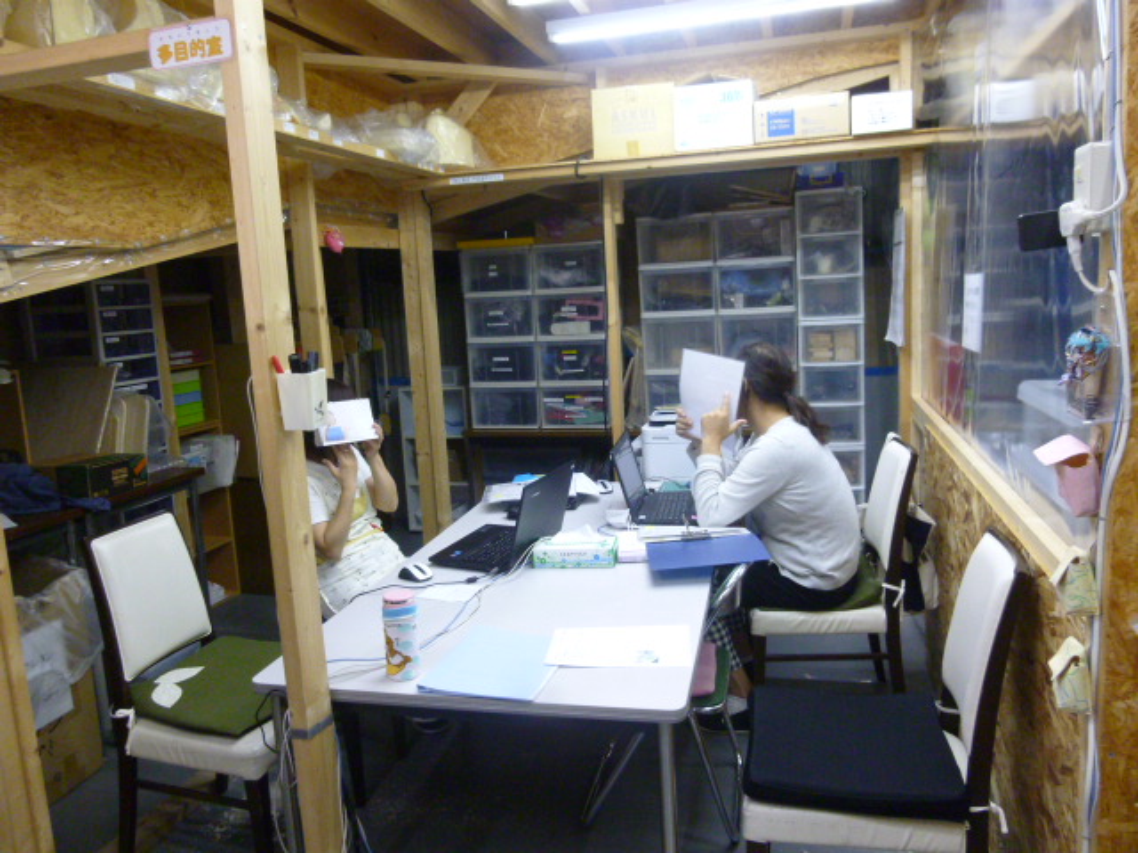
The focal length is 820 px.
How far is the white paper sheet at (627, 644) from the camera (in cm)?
177.6
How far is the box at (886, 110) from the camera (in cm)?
298.2
